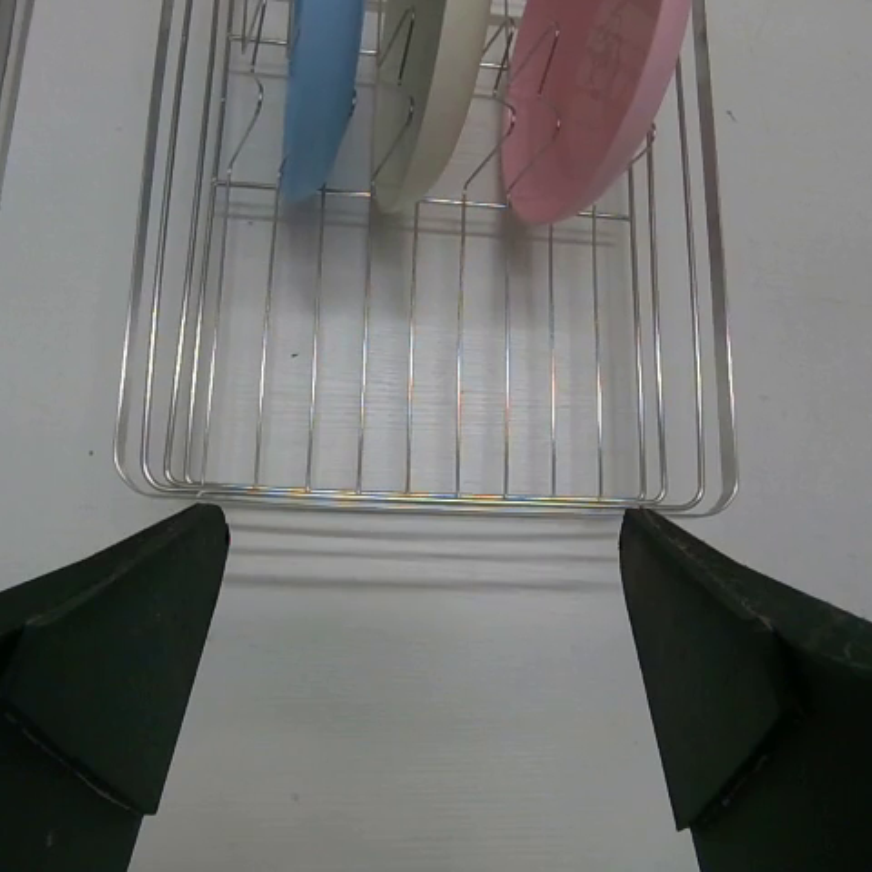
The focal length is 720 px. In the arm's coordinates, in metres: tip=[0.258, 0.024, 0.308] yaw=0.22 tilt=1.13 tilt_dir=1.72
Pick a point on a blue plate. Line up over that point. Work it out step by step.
Blue plate: pixel (326, 82)
Going straight down, the gripper lands at: (365, 582)
Offset right in the picture ≈ -0.030 m
Offset up in the picture ≈ 0.217 m
Picture right, in the arm's axes = (cos(yaw), sin(yaw)) = (cos(0.22), sin(0.22)) = (0.976, 0.218)
Picture up, in the arm's axes = (-sin(yaw), cos(yaw)) = (-0.218, 0.976)
Move = offset right * picture right + offset up * picture up = -0.030 * (0.976, 0.218) + 0.217 * (-0.218, 0.976) = (-0.077, 0.205) m
Goal = tip + move = (0.258, 0.024) + (-0.077, 0.205) = (0.181, 0.229) m
Length of the move = sqrt((-0.077)^2 + 0.205^2) = 0.219 m
Lined up already (within 0.02 m)? 0.219 >= 0.02, so no
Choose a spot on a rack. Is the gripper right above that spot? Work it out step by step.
Rack: pixel (331, 353)
Going straight down, the gripper lands at: (365, 582)
Offset right in the picture ≈ -0.026 m
Offset up in the picture ≈ 0.145 m
Picture right, in the arm's axes = (cos(yaw), sin(yaw)) = (cos(0.22), sin(0.22)) = (0.976, 0.218)
Picture up, in the arm's axes = (-sin(yaw), cos(yaw)) = (-0.218, 0.976)
Move = offset right * picture right + offset up * picture up = -0.026 * (0.976, 0.218) + 0.145 * (-0.218, 0.976) = (-0.057, 0.136) m
Goal = tip + move = (0.258, 0.024) + (-0.057, 0.136) = (0.201, 0.160) m
Length of the move = sqrt((-0.057)^2 + 0.136^2) = 0.147 m
Lined up (within 0.02 m)? 0.147 >= 0.02, so no
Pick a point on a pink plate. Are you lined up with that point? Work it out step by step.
Pink plate: pixel (593, 64)
Going straight down, the gripper lands at: (365, 582)
Offset right in the picture ≈ 0.116 m
Offset up in the picture ≈ 0.285 m
Picture right, in the arm's axes = (cos(yaw), sin(yaw)) = (cos(0.22), sin(0.22)) = (0.976, 0.218)
Picture up, in the arm's axes = (-sin(yaw), cos(yaw)) = (-0.218, 0.976)
Move = offset right * picture right + offset up * picture up = 0.116 * (0.976, 0.218) + 0.285 * (-0.218, 0.976) = (0.051, 0.303) m
Goal = tip + move = (0.258, 0.024) + (0.051, 0.303) = (0.309, 0.327) m
Length of the move = sqrt(0.051^2 + 0.303^2) = 0.307 m
Lined up (within 0.02 m)? 0.307 >= 0.02, so no
